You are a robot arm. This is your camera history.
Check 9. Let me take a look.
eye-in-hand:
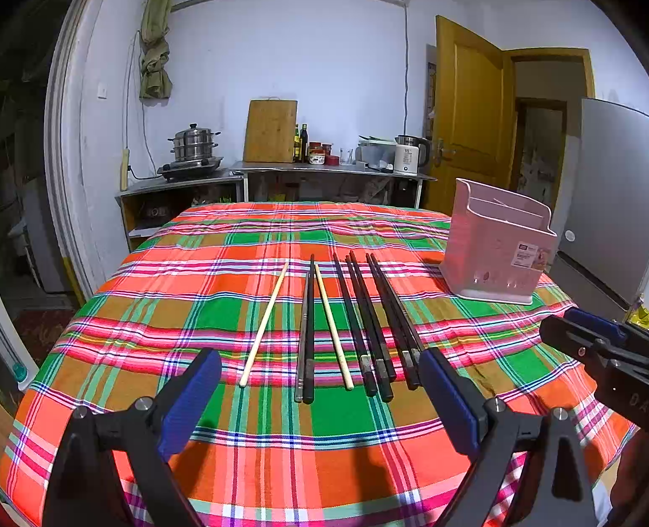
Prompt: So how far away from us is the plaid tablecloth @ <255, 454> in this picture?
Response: Approx. 4.9 inches.

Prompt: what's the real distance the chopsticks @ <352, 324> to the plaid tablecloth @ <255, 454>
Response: Approx. 5.9 inches.

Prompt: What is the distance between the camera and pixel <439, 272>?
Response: Approx. 14.2 inches.

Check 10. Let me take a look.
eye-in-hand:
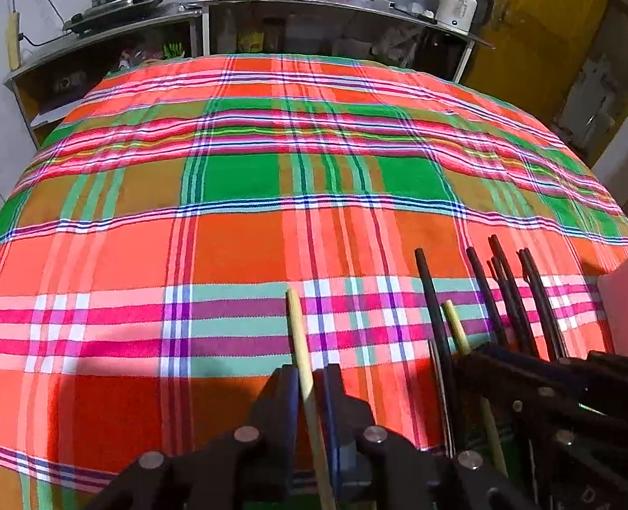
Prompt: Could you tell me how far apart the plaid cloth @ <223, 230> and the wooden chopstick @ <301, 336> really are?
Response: Approx. 2.7 inches.

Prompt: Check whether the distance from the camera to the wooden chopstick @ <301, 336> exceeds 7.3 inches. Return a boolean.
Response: False

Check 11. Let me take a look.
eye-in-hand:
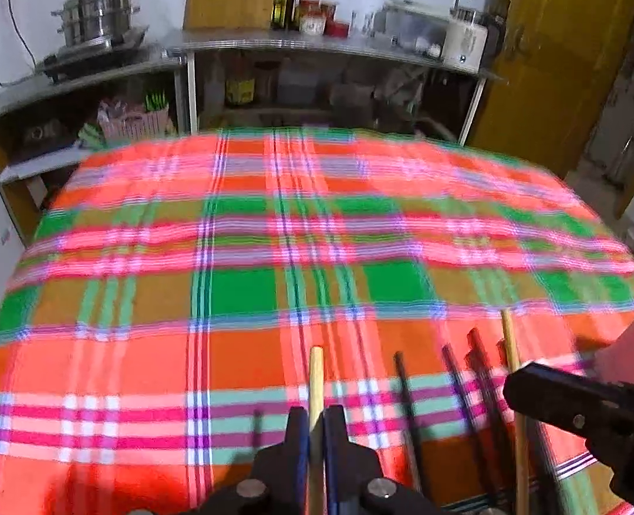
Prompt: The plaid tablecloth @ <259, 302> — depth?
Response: Approx. 9.3 inches.

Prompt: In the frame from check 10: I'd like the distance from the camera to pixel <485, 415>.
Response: Approx. 4.6 inches.

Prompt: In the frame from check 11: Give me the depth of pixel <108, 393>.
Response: Approx. 7.0 inches.

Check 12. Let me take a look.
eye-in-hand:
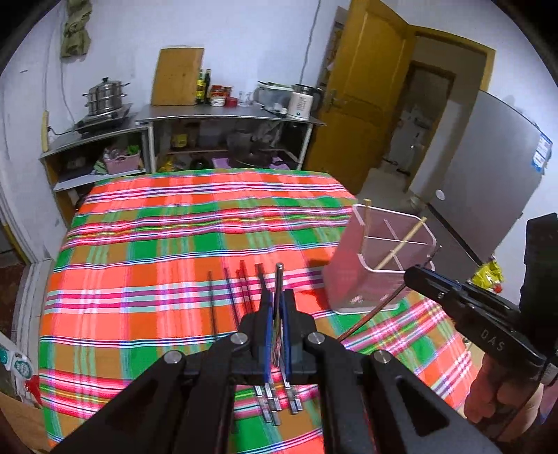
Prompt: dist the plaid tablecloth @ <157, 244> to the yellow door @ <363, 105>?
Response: Approx. 69.0 inches.

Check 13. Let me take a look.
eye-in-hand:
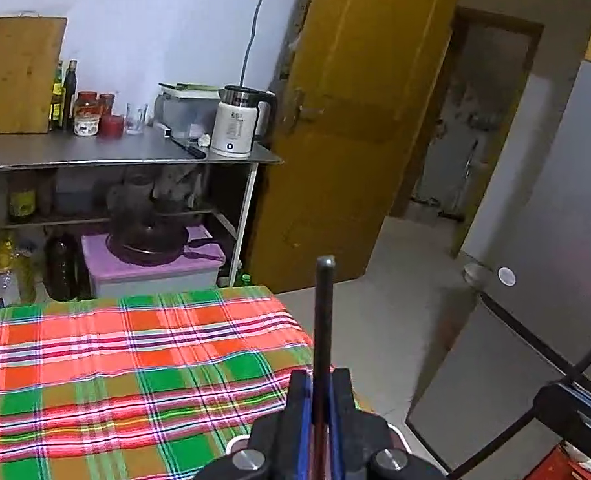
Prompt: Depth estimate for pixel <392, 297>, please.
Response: Approx. 86.3 inches.

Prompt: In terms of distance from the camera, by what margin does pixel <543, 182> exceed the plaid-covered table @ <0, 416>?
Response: Approx. 23.3 inches.

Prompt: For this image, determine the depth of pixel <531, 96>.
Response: Approx. 91.0 inches.

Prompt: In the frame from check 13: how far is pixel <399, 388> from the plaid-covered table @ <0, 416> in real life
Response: Approx. 59.3 inches.

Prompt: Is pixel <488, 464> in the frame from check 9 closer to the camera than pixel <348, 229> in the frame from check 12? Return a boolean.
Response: True

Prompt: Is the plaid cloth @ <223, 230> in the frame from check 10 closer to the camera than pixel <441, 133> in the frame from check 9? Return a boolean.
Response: True

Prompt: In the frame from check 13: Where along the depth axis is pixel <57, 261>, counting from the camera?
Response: Approx. 55.2 inches.

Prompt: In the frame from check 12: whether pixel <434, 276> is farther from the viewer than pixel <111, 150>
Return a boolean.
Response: False

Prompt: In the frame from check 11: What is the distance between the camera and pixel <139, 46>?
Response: Approx. 38.1 inches.

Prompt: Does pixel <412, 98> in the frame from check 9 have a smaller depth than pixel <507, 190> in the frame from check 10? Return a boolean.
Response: False

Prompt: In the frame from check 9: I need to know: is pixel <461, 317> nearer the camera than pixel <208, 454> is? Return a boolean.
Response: False

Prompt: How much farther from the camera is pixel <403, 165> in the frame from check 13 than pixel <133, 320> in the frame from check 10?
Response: 75.4 inches.

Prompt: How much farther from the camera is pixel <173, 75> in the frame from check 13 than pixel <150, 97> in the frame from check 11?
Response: 21.2 inches.

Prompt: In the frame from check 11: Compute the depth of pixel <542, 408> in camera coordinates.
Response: Approx. 4.3 inches.

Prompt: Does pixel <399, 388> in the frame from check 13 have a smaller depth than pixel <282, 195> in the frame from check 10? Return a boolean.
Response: False

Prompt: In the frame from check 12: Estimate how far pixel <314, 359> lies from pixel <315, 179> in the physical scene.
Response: Approx. 24.5 inches.

